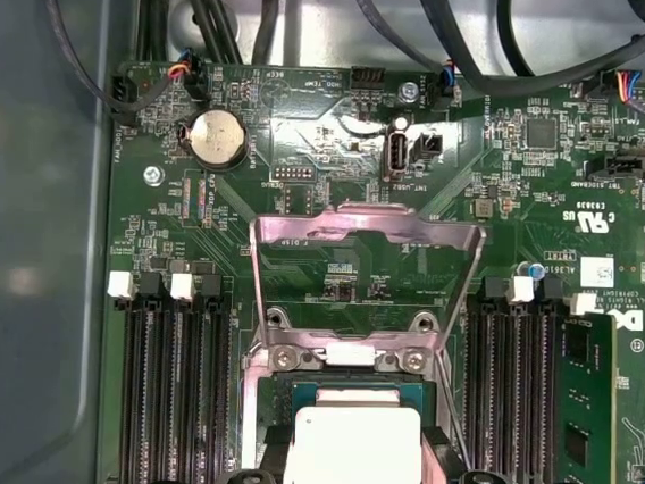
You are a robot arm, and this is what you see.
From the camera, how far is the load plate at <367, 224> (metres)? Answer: It's roughly 0.165 metres from the lens.
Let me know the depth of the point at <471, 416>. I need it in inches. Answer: It's about 6.4 inches away.
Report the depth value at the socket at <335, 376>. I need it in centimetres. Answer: Roughly 15.5 centimetres from the viewpoint.
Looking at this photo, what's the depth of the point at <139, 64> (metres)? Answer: Looks like 0.171 metres.
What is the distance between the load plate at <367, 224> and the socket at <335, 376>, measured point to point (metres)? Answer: Just about 0.055 metres.
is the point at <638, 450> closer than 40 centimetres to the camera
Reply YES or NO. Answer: YES.
